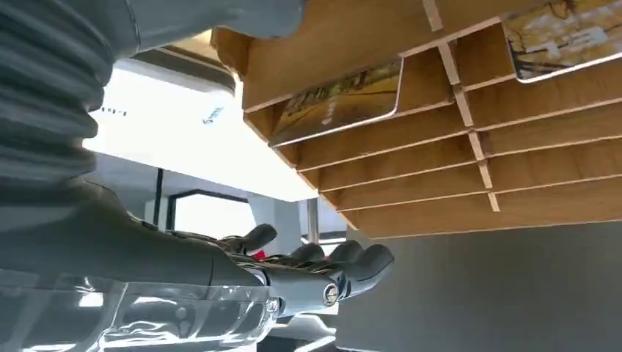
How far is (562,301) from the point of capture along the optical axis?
0.244 metres

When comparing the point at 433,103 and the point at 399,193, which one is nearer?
the point at 433,103

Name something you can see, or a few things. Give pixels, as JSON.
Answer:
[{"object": "organizer", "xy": [440, 168]}]

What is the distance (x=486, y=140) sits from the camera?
0.161 meters

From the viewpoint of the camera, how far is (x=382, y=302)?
31.2cm

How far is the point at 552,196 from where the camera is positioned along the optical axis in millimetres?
184

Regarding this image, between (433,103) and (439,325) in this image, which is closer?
(433,103)

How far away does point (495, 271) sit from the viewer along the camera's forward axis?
27.8 centimetres

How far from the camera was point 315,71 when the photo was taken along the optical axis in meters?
0.144

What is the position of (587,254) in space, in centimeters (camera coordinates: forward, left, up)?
(25.1, -22.1, -6.1)

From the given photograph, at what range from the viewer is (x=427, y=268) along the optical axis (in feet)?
1.011

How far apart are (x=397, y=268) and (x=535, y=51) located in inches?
10.56

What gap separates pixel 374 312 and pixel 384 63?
25.9 cm

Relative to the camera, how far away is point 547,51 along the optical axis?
0.282 ft

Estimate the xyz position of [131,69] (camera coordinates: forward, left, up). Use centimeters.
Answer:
(21.5, 12.3, 7.5)

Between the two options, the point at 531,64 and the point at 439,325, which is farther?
the point at 439,325

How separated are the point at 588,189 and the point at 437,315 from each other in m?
0.164

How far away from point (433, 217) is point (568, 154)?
84mm
